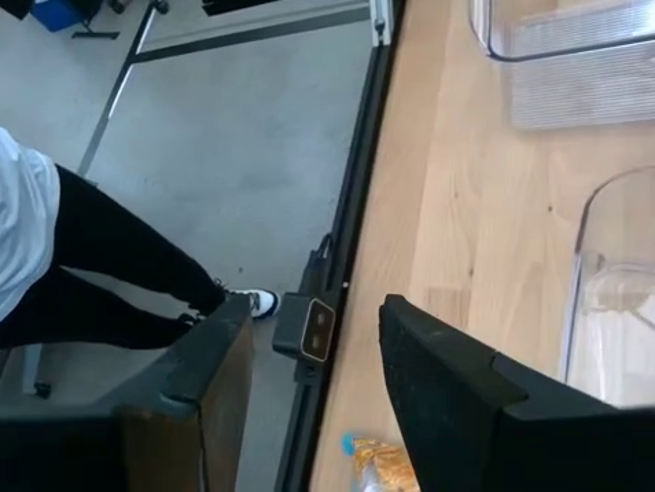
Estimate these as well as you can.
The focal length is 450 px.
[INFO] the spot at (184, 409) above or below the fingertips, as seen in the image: below
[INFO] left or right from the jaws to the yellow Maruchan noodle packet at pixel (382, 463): right
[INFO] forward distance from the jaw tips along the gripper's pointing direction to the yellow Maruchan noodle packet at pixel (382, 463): 0.129 metres
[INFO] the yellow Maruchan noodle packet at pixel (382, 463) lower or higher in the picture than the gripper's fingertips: lower
